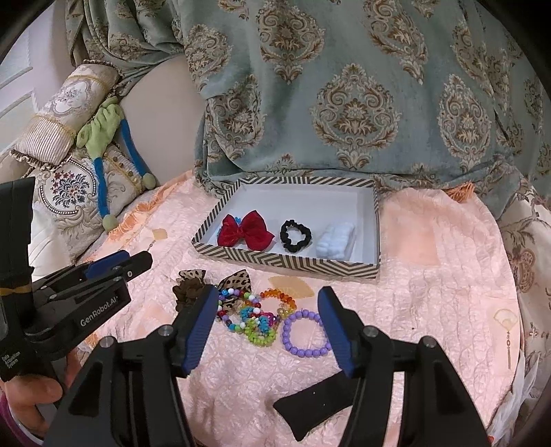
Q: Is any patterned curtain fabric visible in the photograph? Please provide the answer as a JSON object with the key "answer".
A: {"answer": "yes"}
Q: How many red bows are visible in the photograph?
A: One red bow
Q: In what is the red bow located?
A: The red bow is in the box with the striped rim.
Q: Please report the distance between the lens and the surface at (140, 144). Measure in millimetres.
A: 745
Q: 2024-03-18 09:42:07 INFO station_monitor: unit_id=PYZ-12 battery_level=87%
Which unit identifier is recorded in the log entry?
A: The recorded unit identifier is PYZ-12.
